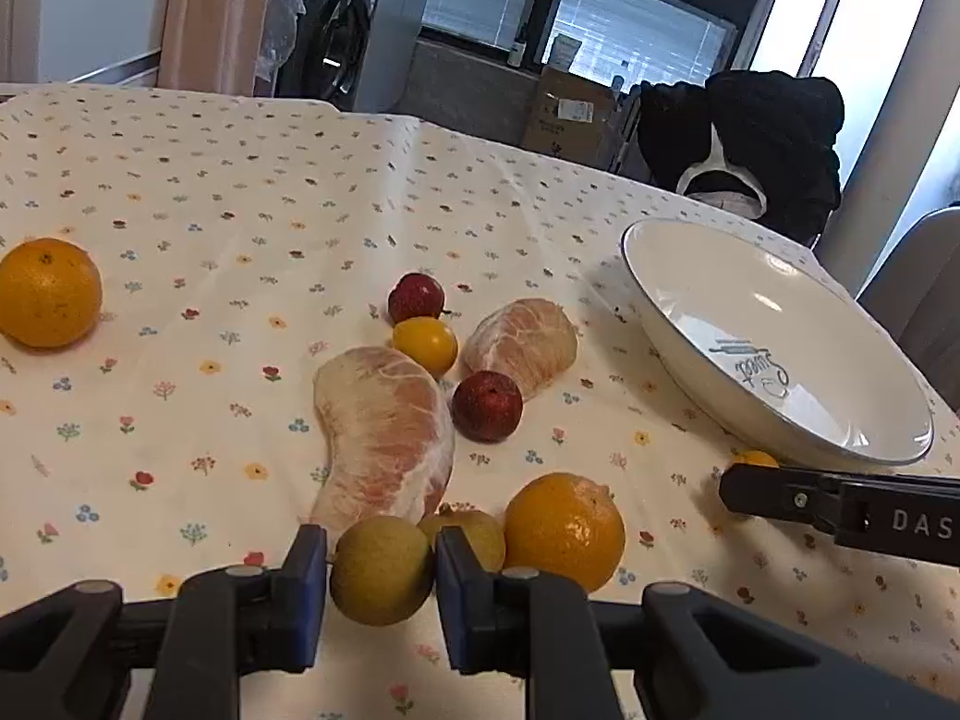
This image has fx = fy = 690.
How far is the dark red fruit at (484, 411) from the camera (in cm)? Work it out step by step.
Physical size ≈ 2.6 cm
Edge pixels: (478, 439), (495, 371)
Size in pixels = √((495 - 478)² + (439 - 371)²) = 70 px
Distance = focal length × physical size / size in pixels = 690 × 2.6 / 70 = 25.6 cm
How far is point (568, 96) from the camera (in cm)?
236.0
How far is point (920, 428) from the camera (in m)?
0.288
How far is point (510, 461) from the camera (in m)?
0.251
